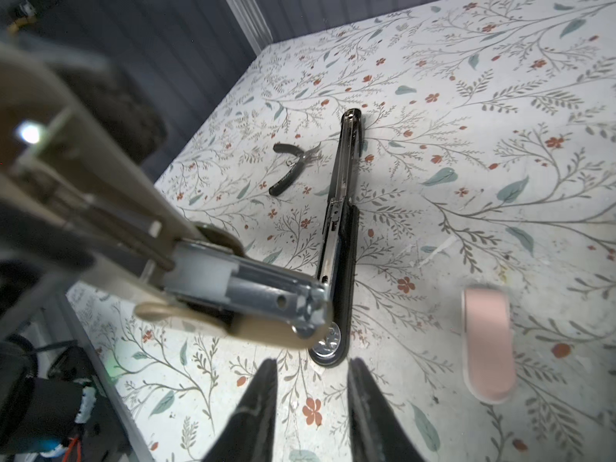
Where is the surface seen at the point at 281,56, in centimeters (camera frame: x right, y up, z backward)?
(-6.4, 39.3, -61.3)

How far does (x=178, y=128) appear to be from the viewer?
2.032 feet

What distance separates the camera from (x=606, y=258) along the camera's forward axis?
17.5 cm

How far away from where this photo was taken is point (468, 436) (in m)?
0.16

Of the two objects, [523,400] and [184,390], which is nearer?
[523,400]

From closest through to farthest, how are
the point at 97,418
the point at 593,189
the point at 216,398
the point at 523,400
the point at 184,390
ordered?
the point at 523,400 → the point at 593,189 → the point at 216,398 → the point at 184,390 → the point at 97,418

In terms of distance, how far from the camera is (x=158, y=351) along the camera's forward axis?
1.039 ft

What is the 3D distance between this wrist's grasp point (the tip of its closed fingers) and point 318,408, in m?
0.14

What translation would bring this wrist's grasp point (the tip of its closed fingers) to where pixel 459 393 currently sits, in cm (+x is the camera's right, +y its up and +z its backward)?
(10.1, -5.4, -8.0)

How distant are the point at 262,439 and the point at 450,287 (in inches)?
7.40

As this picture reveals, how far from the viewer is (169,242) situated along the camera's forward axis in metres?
0.08

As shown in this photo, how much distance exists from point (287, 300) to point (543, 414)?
181 millimetres

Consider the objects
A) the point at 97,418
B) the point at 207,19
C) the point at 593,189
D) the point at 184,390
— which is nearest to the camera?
the point at 593,189

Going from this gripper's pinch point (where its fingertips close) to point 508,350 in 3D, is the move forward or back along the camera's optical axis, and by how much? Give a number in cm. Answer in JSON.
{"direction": "forward", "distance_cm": 5.0}

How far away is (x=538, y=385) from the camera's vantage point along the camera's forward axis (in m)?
0.16

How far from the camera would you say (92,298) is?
17.39 inches

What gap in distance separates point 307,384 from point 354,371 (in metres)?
0.15

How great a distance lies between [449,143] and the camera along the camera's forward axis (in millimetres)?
279

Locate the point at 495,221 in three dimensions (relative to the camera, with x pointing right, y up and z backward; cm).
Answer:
(16.0, 0.8, -21.8)

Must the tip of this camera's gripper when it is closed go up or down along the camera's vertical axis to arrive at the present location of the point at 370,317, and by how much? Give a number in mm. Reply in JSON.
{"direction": "down", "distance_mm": 22}

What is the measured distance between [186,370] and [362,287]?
0.681ft

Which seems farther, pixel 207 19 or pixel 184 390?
pixel 207 19

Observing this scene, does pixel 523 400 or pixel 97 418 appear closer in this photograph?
pixel 523 400

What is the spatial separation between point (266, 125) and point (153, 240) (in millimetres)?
450

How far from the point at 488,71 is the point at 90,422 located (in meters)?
0.60

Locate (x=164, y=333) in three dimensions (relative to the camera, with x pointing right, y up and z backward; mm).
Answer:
(-176, -118, -326)

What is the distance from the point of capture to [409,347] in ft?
0.66
